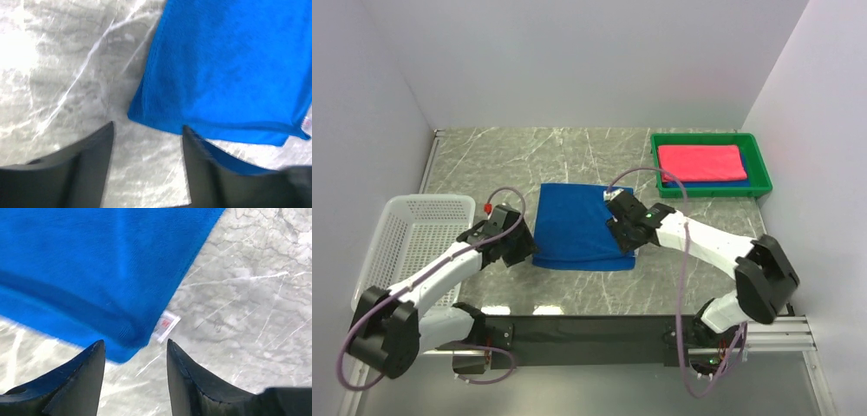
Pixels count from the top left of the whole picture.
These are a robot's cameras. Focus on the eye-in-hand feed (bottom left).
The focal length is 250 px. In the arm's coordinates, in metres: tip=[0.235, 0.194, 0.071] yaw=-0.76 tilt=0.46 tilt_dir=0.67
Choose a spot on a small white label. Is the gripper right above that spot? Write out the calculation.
Small white label: pixel (166, 325)
Spot straight below the gripper: (133, 310)
Offset right in the image ≈ 0.029 m
Offset up in the image ≈ -0.017 m
Image right, in the arm's axes = (cos(yaw), sin(yaw)) = (cos(-0.76), sin(-0.76)) = (0.725, -0.689)
Image up, in the arm's axes = (-sin(yaw), cos(yaw)) = (0.689, 0.725)
Move = offset right × image right + offset up × image up = 0.029 × (0.725, -0.689) + (-0.017) × (0.689, 0.725) = (0.009, -0.032) m
Target = tip + move = (0.235, 0.194) + (0.009, -0.032) = (0.244, 0.162) m
Length of the move = √(0.009² + (-0.032)²) = 0.033 m
Lined up (within 0.02 m)? 0.033 ≥ 0.02, so no
